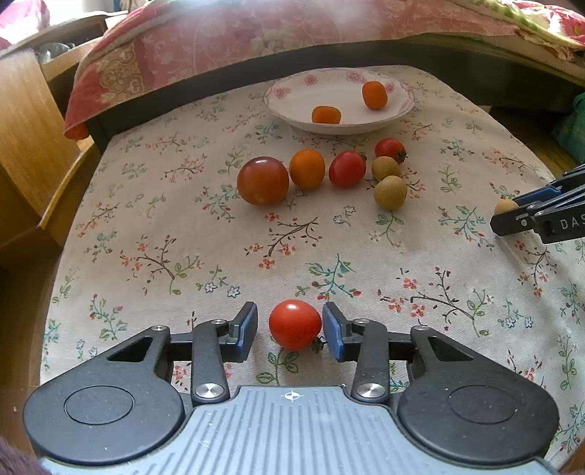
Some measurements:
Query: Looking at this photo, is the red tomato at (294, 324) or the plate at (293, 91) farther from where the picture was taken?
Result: That's the plate.
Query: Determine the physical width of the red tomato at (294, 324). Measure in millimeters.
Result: It measures about 29mm.
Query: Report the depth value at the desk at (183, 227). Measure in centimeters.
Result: 22.8cm from the camera.
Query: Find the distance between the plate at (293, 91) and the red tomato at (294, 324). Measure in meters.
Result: That's roughly 0.318m.
